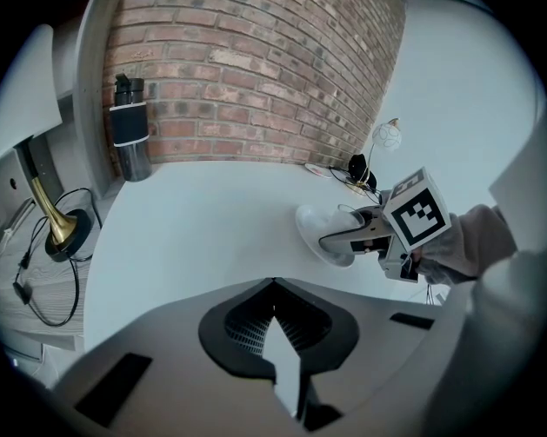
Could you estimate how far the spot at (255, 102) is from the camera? ~14.0 in.
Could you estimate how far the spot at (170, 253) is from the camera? ~6.2 in.
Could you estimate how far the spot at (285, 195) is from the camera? ~14.4 in.
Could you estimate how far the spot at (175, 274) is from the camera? ~5.5 in.
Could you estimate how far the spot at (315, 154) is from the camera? ~25.9 in.
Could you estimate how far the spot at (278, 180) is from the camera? ~17.1 in.
